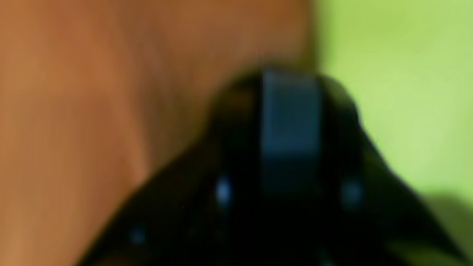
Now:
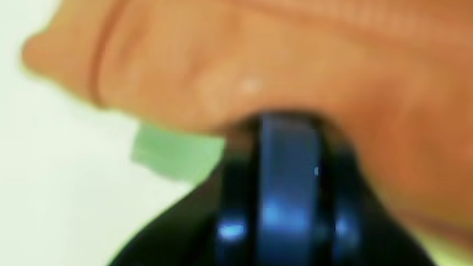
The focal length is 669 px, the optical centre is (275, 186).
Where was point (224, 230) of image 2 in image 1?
on the gripper
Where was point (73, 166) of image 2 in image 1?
out of view
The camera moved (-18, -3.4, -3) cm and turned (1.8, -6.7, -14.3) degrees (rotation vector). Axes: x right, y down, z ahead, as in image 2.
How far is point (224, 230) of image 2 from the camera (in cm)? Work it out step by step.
Match in image 1: it moves with the camera, so can't triangulate
Depth by eye: about 9.1 cm
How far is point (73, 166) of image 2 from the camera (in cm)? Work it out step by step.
Match in image 1: out of view, so can't triangulate
Depth by eye: about 15.1 cm
